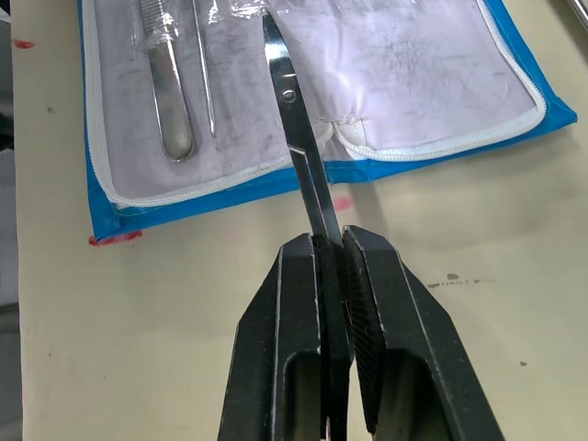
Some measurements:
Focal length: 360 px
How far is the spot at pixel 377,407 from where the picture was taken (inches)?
about 2.5 inches
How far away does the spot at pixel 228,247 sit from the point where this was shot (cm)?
about 14.1 centimeters
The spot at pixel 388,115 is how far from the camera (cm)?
about 15.4 centimeters
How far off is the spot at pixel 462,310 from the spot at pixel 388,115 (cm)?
about 8.6 centimeters
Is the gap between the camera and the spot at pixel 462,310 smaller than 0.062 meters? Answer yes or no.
no
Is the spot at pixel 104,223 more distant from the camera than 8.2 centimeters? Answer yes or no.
yes
